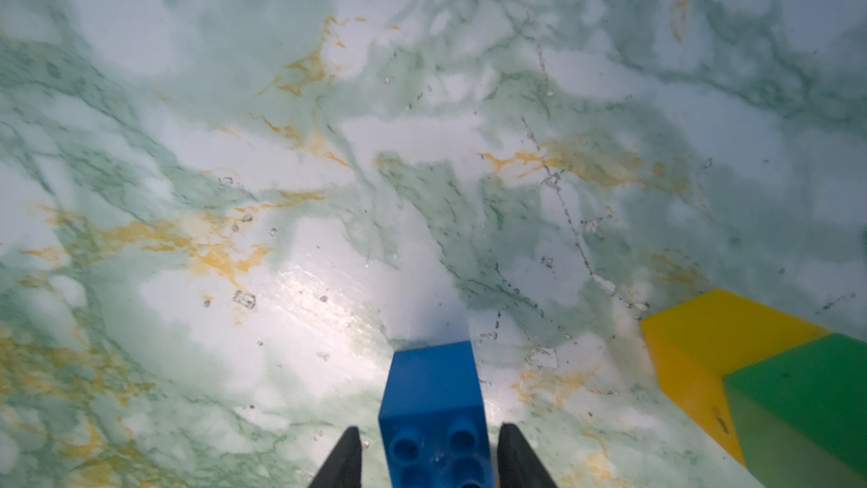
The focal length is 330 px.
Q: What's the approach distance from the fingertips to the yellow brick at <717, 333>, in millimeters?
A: 26 mm.
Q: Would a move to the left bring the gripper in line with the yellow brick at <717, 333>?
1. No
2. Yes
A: 1
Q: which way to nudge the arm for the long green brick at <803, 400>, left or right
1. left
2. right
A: 2
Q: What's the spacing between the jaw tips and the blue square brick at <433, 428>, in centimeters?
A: 0.5 cm.
